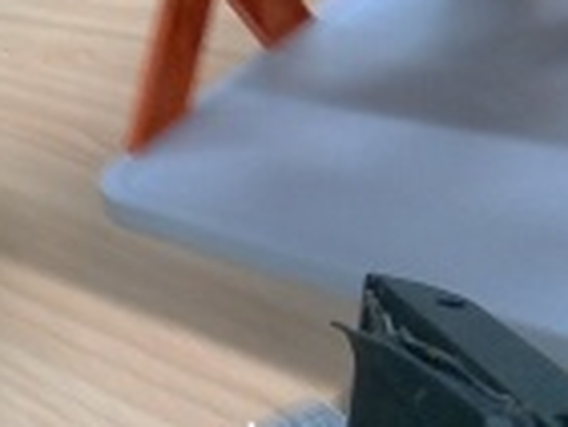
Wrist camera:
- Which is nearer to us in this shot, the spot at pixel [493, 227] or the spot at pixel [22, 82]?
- The spot at pixel [493, 227]
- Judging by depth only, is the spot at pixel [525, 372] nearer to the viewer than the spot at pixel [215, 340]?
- Yes
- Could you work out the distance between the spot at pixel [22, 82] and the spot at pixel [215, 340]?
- 0.253m
